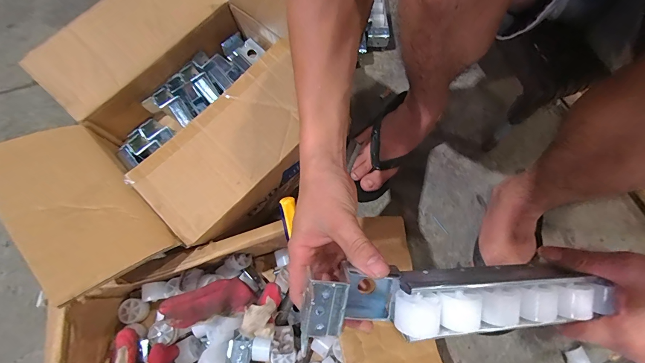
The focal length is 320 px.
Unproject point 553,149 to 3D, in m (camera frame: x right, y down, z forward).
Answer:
(0.250, -0.035, 0.351)

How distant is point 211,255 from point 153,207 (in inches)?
3.86

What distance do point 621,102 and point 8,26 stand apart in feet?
3.933

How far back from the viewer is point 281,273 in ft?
1.532

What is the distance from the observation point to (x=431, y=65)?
0.366 metres

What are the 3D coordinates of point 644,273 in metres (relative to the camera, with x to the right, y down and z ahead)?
(0.253, 0.072, 0.257)

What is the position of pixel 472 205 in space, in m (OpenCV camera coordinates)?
(0.259, 0.042, 0.560)

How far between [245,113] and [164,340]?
329 millimetres

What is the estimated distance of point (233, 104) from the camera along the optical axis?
0.466 meters

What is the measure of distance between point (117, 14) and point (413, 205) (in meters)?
0.568

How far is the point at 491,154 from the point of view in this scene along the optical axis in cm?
58.8

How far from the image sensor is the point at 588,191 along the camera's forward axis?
32.5cm

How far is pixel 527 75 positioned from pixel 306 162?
0.350 metres

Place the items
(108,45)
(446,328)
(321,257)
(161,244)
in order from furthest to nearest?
(108,45) → (161,244) → (321,257) → (446,328)

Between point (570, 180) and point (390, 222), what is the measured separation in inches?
8.64

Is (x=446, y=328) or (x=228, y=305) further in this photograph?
(x=228, y=305)

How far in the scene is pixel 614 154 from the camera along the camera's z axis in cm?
27.2

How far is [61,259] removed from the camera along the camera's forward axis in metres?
0.345

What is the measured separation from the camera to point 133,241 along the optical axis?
384 millimetres

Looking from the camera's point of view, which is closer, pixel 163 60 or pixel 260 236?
pixel 260 236

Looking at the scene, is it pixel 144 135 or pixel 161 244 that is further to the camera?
pixel 144 135

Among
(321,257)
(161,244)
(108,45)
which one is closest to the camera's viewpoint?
(321,257)

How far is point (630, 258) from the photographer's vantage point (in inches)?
10.45
